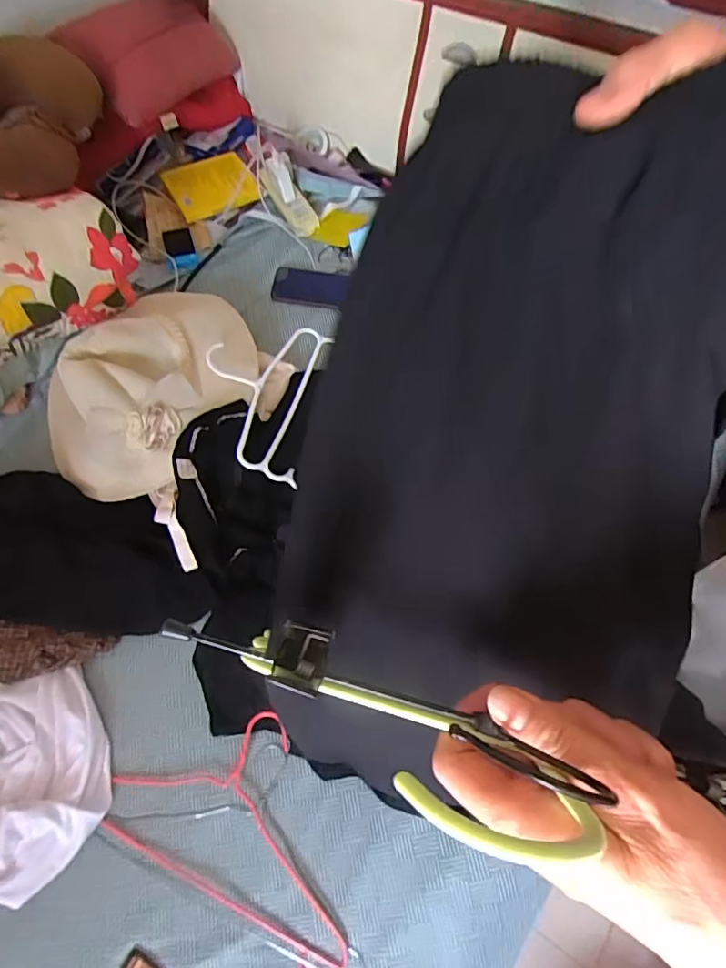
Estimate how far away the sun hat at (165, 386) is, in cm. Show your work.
Endpoints: (223, 299), (60, 475)
True size: about 41.4 cm
Size in pixels = sqrt((223 - 60)^2 + (475 - 299)^2) = 240 px
Focal length: about 520 px
Depth = focal length * true size / size in pixels = 520 * 41.4 / 240 = 89.7 cm
